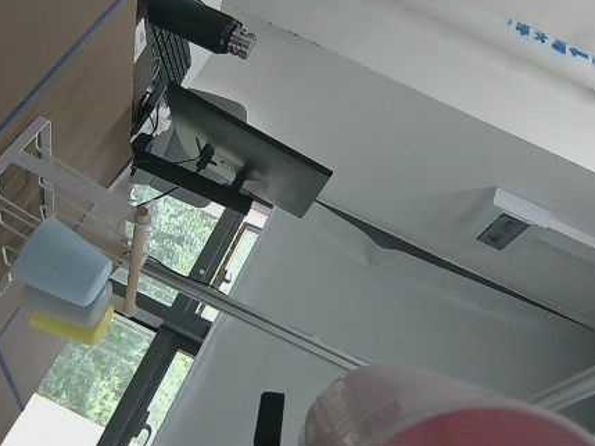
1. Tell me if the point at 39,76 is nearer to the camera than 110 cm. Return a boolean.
True
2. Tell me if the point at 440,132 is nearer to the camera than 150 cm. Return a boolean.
False
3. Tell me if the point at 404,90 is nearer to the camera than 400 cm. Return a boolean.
True
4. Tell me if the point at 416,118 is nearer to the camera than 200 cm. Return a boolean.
False
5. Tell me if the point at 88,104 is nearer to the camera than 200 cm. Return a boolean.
True
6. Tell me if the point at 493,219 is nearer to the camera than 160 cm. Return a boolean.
False
